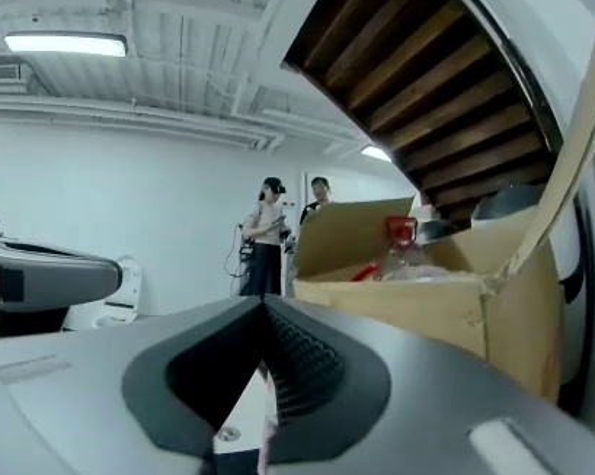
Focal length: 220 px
Tell me whether point (218, 195) is closer to the camera than point (448, 106). True or false? -> False.
Please compare point (442, 204) and point (322, 26) and say which is nearer to the camera. -> Point (322, 26).
Point (428, 84) — depth? -> 124 centimeters.
